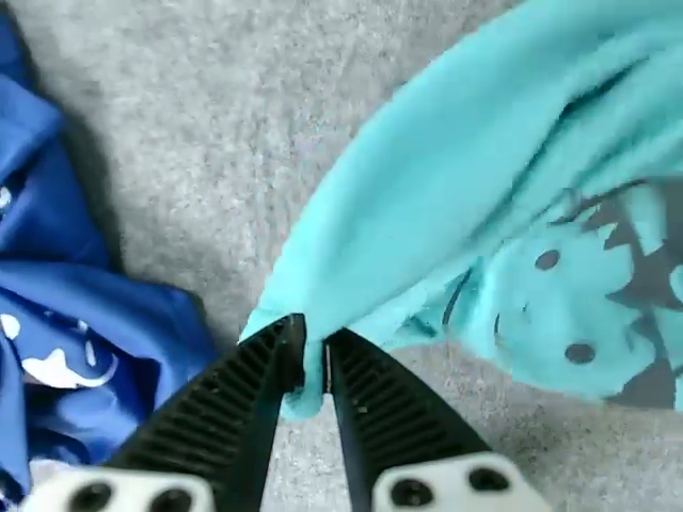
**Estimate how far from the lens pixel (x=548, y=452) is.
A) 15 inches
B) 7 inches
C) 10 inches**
C

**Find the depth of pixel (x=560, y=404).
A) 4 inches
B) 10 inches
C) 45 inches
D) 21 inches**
B

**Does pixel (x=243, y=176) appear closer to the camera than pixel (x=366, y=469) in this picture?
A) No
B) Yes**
A

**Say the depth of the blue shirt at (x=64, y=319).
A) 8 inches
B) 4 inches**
A

